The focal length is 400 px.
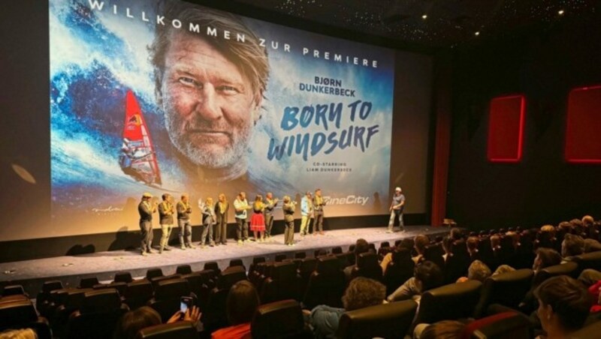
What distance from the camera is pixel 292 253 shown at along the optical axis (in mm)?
8570

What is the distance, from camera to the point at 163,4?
28.5ft

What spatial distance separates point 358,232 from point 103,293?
860 cm

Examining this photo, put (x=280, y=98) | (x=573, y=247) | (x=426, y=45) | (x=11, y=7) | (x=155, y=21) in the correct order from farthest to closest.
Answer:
(x=426, y=45)
(x=280, y=98)
(x=155, y=21)
(x=11, y=7)
(x=573, y=247)

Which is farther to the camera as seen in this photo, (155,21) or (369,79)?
(369,79)

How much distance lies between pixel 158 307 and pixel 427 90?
38.7ft

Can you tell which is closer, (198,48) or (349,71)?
(198,48)

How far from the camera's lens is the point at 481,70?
493 inches

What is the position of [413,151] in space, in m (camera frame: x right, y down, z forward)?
(3.72, -0.58, 13.13)

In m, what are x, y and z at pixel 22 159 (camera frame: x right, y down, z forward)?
(-5.15, -0.19, 7.37)

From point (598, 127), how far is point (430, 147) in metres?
4.72

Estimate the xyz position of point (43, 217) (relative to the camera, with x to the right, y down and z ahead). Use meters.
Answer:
(-4.91, 0.91, 7.60)

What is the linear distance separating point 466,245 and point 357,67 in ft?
24.9

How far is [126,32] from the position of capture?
326 inches

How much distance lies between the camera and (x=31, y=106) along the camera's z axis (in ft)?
24.3

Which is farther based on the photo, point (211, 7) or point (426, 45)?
point (426, 45)

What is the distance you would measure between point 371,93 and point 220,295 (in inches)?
372

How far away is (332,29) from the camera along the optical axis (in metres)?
11.3

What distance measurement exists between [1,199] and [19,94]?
194 centimetres

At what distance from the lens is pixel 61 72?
7613mm

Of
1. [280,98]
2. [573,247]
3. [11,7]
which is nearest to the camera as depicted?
[573,247]

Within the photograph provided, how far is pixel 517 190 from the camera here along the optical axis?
1145 cm

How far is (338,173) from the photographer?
38.2 ft
